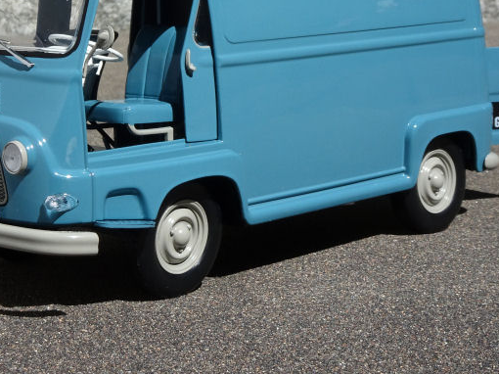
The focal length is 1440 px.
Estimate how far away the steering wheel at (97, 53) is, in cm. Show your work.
Edge pixels: (47, 38), (123, 55)
Real size ≈ 2.3 cm
Size in the image = √((123 − 47)² + (55 − 38)²) = 78 px
Distance from the camera = focal length × real size ÷ size in the image = 1440 × 2.3 ÷ 78 = 42.5 cm
